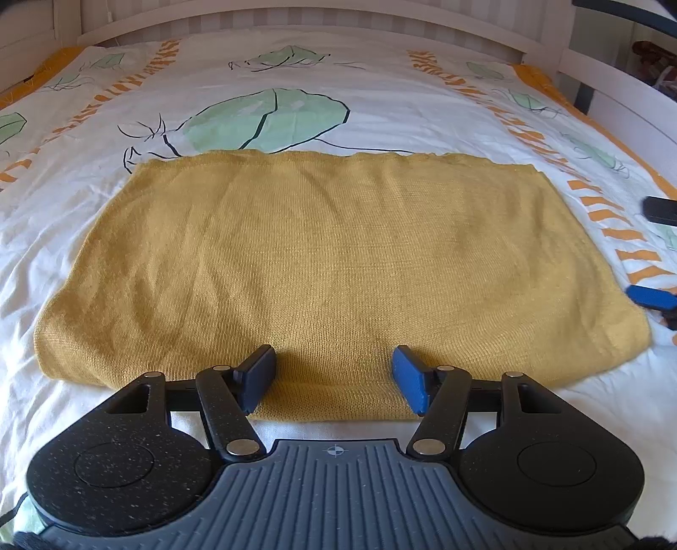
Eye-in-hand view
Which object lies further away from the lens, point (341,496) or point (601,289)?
Point (601,289)
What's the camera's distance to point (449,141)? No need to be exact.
Around 34 centimeters
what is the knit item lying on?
a white patterned bed cover
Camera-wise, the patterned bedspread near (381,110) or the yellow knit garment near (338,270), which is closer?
The yellow knit garment
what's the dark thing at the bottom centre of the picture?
a robot-style gripper
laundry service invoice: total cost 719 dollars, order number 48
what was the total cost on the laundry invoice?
the total cost was 719 dollars.
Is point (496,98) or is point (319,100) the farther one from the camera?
Point (496,98)
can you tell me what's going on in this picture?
a black gripper with blue fingertips is at a mustard-yellow knit item laid out on a bed with a white patterned cover.
